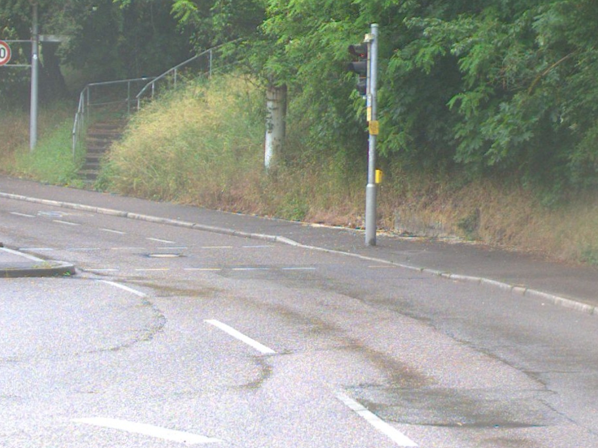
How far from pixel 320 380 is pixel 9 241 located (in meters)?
17.1

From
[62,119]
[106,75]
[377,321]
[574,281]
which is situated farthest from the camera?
[106,75]

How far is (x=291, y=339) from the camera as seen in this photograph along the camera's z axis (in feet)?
66.2

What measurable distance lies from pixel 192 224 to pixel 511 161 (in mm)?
8227

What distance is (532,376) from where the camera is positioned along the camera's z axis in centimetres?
1717

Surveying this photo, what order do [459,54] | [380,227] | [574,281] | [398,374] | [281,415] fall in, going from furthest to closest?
[380,227] > [459,54] > [574,281] > [398,374] > [281,415]

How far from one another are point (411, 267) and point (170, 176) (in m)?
15.9

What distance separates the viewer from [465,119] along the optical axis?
35051 millimetres

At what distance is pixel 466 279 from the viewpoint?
28514mm

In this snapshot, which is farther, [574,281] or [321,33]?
[321,33]

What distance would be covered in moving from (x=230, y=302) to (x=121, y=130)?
28.0 meters

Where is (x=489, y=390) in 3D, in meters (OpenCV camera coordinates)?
(1.37, 1.19, 16.15)

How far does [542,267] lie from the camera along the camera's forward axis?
28928 millimetres

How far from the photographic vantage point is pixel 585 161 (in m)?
33.1

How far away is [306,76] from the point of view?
4026 centimetres

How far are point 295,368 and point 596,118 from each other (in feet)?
49.6

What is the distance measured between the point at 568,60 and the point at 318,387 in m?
15.4

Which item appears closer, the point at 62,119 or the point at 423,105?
the point at 423,105

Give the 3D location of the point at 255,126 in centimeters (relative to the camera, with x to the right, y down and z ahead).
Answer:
(-86, -190, 4431)

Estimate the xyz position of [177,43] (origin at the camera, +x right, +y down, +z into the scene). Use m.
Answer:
(-2.95, -4.34, 54.57)

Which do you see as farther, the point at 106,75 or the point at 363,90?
the point at 106,75

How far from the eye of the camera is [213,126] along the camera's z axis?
4475 cm

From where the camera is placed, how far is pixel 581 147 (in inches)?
1272
